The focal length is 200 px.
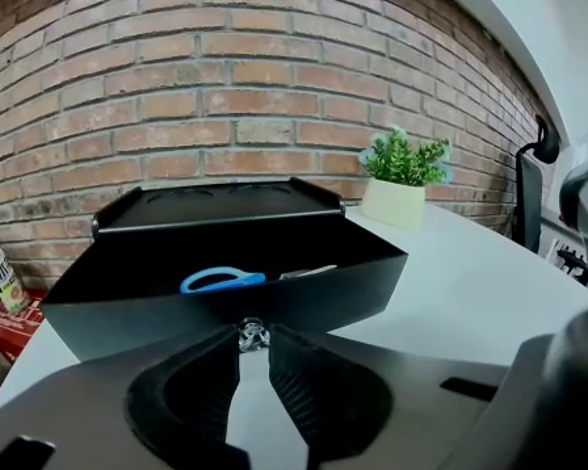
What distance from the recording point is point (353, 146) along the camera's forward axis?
0.44 metres

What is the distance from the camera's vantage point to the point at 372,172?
40.5 centimetres

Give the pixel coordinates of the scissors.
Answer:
(223, 280)

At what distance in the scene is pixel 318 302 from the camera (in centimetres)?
14.1

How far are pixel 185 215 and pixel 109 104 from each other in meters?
0.35

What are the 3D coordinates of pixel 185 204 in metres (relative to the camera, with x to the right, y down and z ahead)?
(-0.119, -0.035, 0.196)

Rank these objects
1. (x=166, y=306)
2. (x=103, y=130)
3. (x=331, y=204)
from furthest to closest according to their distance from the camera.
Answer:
(x=103, y=130)
(x=331, y=204)
(x=166, y=306)

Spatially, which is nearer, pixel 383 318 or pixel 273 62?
pixel 383 318

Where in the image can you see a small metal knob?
(251, 334)

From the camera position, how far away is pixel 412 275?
0.787 ft

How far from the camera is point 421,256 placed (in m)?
0.29

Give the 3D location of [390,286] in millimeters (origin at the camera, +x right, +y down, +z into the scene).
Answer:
(80, 42, 158)

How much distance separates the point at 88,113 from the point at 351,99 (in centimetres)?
56.2

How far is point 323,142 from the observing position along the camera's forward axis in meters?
0.41

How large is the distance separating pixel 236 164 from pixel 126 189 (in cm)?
24.4

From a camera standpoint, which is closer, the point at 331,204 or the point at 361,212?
the point at 331,204

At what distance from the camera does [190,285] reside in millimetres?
146

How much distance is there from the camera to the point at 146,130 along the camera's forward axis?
0.932 ft

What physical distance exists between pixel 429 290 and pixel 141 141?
20.44 inches
